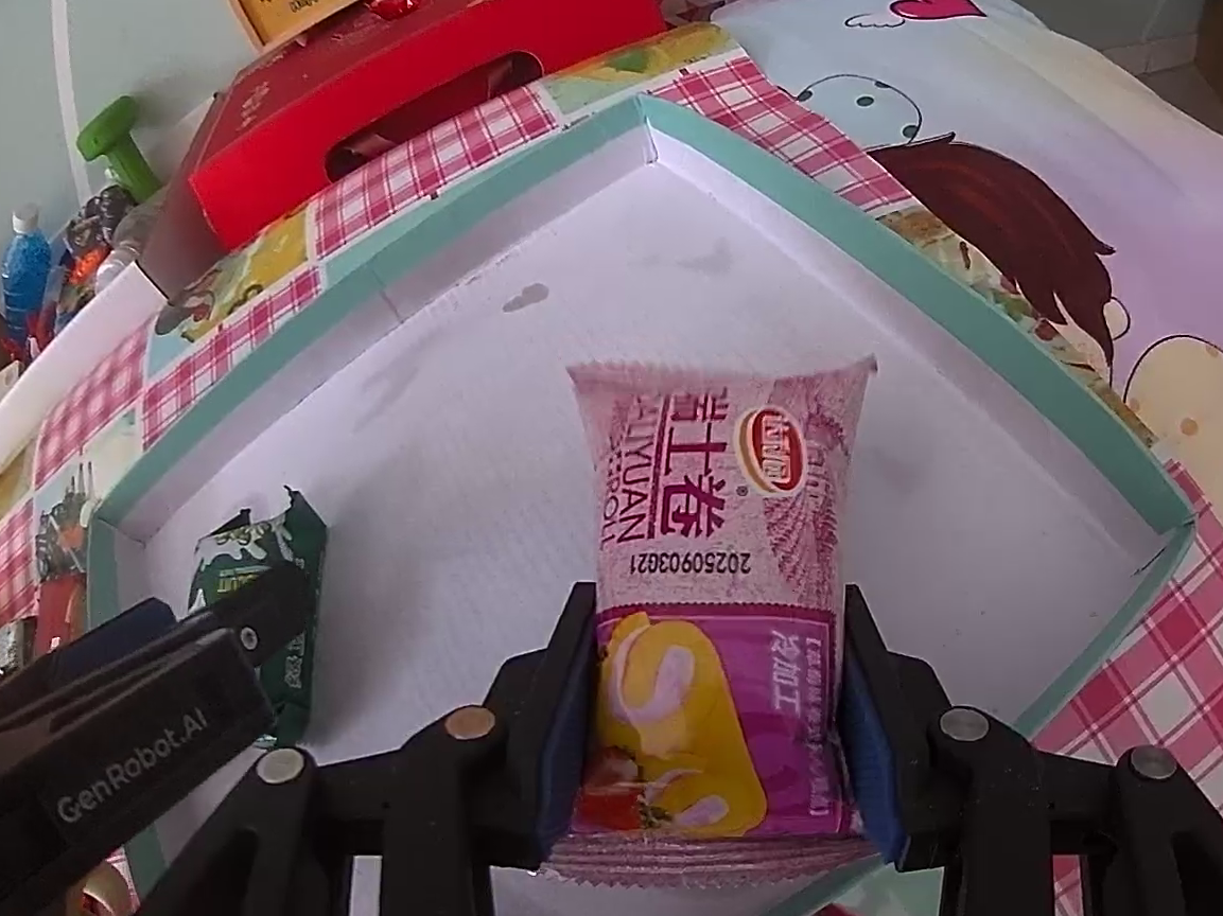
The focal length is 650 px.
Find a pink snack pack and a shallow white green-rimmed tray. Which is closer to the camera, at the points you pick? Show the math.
Pink snack pack: at (723, 474), depth ≈ 10.6 cm
Shallow white green-rimmed tray: at (1012, 526), depth ≈ 14.3 cm
Compare the depths: 10.6 < 14.3
Closer to the camera: pink snack pack
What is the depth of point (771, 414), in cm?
11.2
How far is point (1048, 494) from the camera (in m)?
0.144
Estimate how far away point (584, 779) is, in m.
0.086
